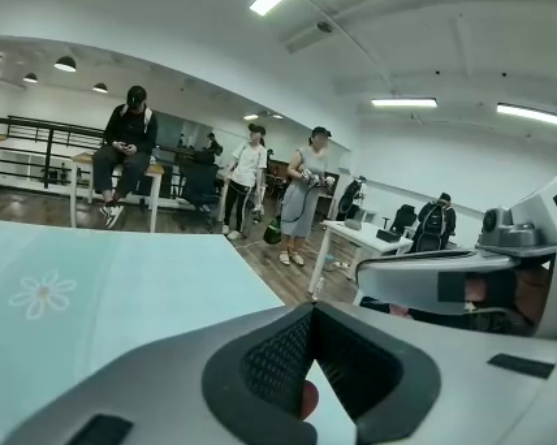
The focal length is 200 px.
> Which sits further from the lens, pixel (482,129) or pixel (303,139)?
a: pixel (303,139)
b: pixel (482,129)
a: pixel (303,139)
> Which one is closer to the lens, pixel (463,87) or pixel (424,87), in this image?
a: pixel (463,87)
b: pixel (424,87)
a: pixel (463,87)
> Which object has the greater depth, pixel (322,121) or pixel (249,237)?
a: pixel (322,121)
b: pixel (249,237)
a: pixel (322,121)
> Is pixel (410,273) nearer than 0.8 feet to the camera or not?
a: Yes
b: No
a: Yes
